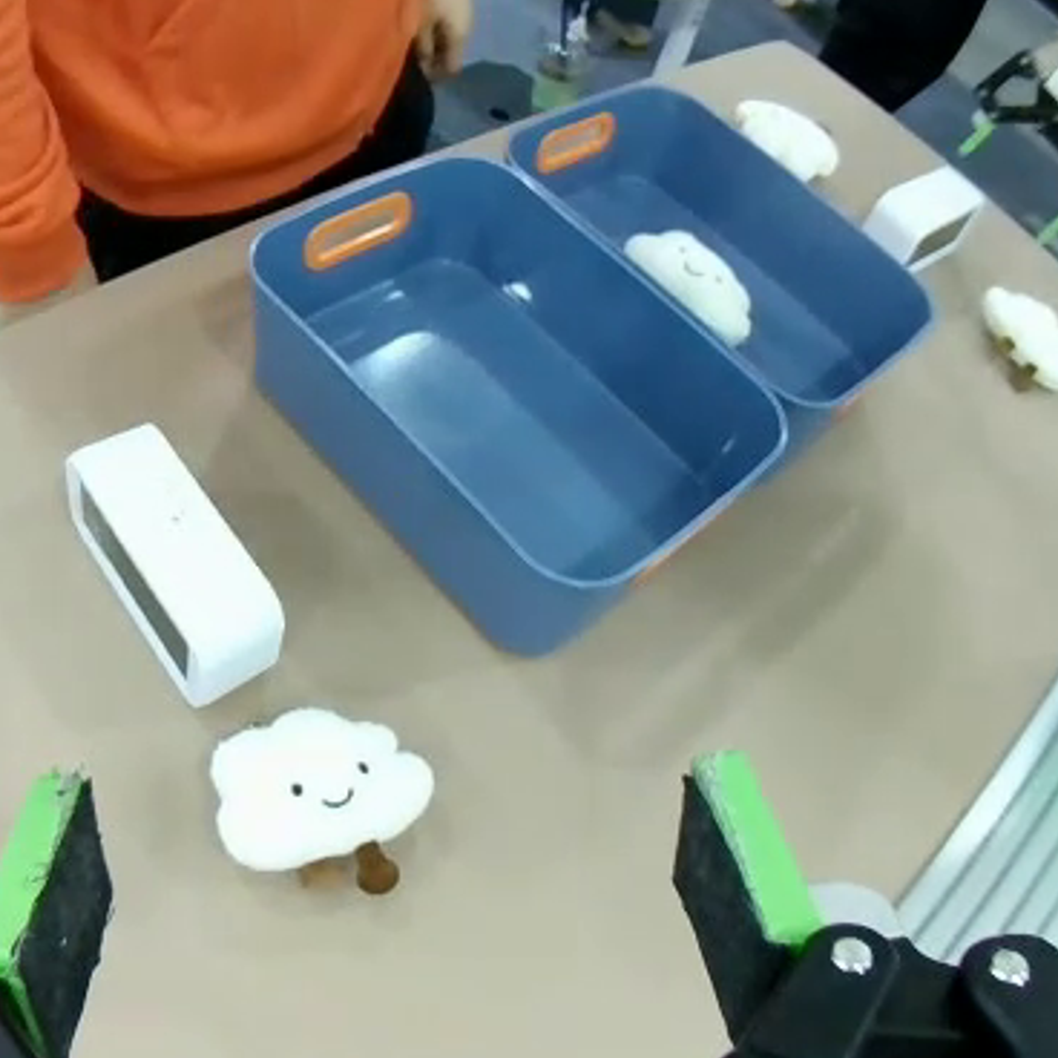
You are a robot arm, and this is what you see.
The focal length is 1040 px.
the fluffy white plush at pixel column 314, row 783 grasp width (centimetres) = 7
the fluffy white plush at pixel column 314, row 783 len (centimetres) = 10
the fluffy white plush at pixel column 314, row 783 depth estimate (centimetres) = 45
